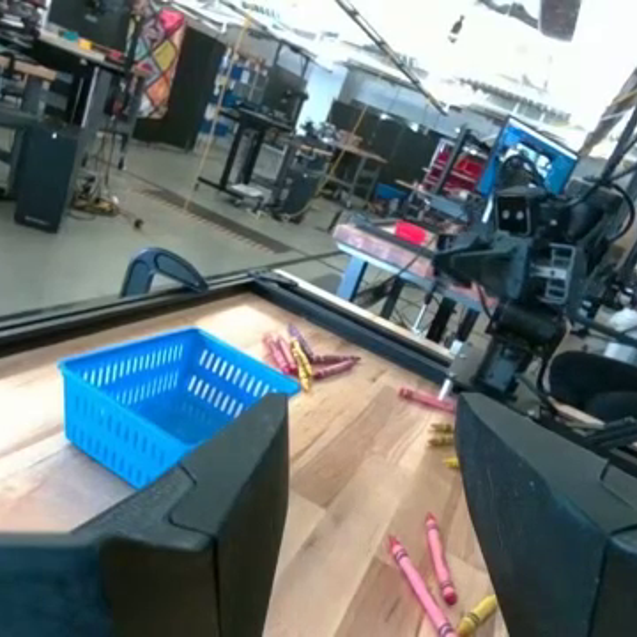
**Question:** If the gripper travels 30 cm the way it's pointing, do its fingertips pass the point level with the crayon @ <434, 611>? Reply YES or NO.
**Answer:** YES

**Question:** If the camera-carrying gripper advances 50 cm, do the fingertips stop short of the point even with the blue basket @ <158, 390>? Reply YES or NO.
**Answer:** NO

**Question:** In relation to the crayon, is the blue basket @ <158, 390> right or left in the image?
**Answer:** Left

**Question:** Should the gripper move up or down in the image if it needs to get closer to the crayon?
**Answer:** Down

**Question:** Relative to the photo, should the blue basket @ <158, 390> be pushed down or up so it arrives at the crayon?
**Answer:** Down

